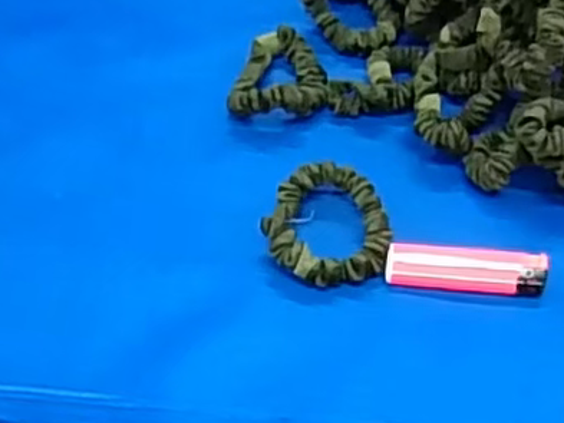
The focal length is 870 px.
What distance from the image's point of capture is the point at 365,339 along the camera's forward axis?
1.403 feet

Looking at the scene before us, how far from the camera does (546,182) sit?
1.544 feet

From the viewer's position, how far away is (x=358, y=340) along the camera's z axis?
428mm

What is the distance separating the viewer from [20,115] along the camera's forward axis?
53.3 centimetres

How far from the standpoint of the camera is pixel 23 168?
1.669 feet

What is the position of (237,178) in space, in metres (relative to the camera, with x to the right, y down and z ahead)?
(-0.024, -0.019, 0.498)

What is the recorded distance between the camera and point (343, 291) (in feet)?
1.462

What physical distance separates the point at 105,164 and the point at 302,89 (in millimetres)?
120

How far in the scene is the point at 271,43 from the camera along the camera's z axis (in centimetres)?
53.6

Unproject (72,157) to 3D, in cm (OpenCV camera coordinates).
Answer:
(-11.9, -3.2, 51.5)

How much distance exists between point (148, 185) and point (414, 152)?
0.500 ft

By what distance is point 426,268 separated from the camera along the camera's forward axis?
0.438m

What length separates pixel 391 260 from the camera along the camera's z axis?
442mm

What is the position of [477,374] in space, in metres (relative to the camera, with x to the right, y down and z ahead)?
(0.092, 0.077, 0.406)
